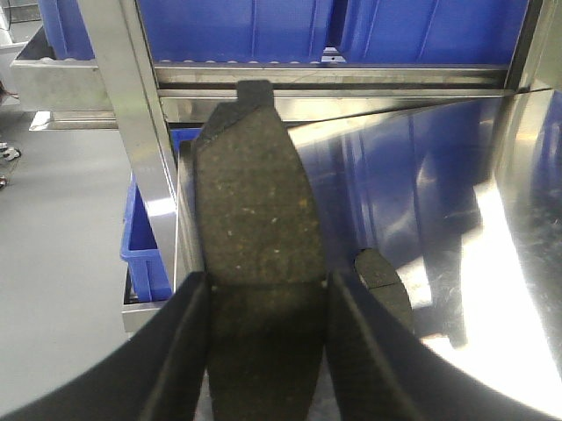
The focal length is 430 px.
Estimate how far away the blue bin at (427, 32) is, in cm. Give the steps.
True span ≈ 29.6 cm
Edge pixels: (331, 32), (519, 32)
Span in pixels = 519 - 331 = 188 px
Depth = focal length · true span / span in pixels = 430 · 29.6 / 188 = 67.7 cm
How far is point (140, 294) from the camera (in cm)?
92.8
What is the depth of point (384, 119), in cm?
66.6
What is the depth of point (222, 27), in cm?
70.5
